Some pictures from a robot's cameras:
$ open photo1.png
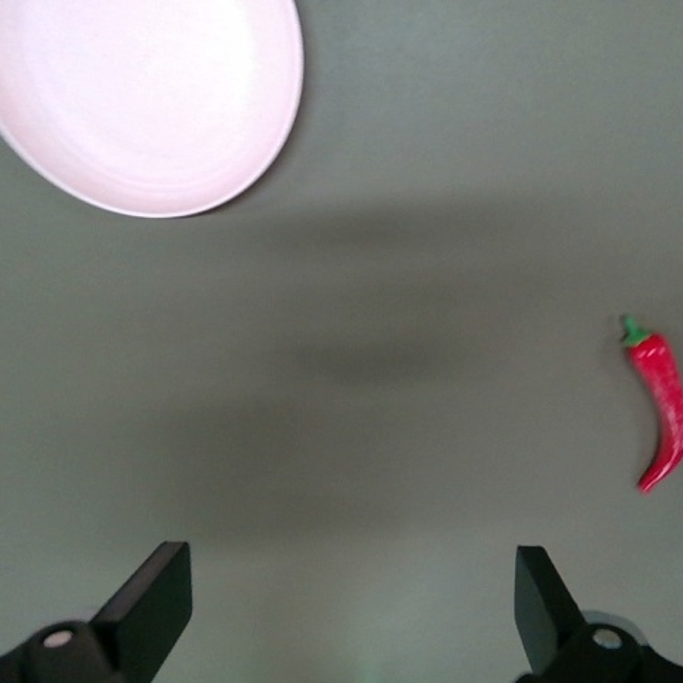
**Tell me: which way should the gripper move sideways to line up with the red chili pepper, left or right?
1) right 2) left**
1

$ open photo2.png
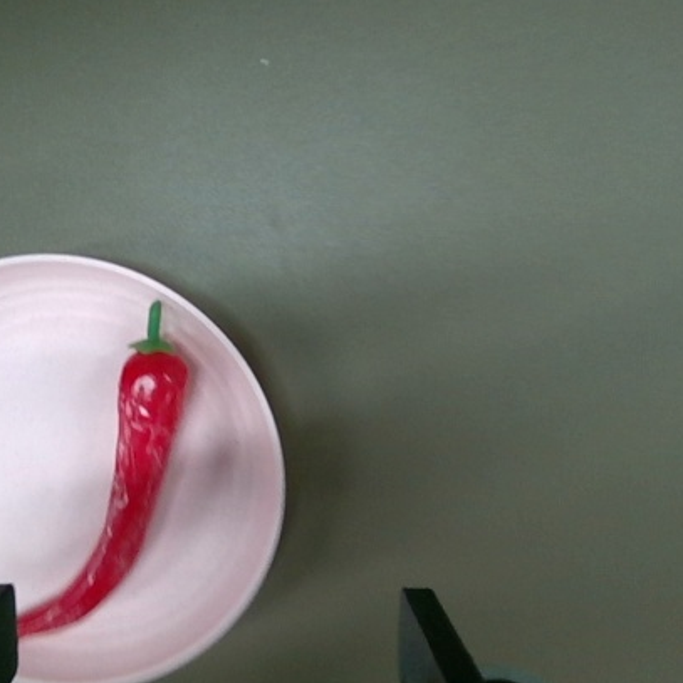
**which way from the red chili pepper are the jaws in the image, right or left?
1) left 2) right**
2

